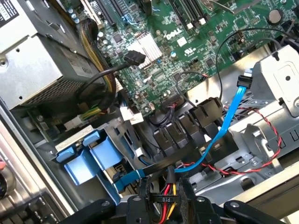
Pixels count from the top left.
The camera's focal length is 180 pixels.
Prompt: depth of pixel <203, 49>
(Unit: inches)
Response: The distance from the camera to pixel <203, 49> is 12.1 in.

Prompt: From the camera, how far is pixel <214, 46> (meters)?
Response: In this image, the depth of pixel <214, 46> is roughly 0.305 m.

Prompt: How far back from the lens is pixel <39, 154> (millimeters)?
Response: The camera sees pixel <39, 154> at a depth of 181 mm.

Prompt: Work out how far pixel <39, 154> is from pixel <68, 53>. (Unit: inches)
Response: Between pixel <39, 154> and pixel <68, 53>, the distance is 4.8 in.

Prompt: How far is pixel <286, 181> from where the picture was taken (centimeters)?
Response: From the lens, pixel <286, 181> is about 17.3 cm away.

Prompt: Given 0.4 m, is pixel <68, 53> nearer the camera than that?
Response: yes

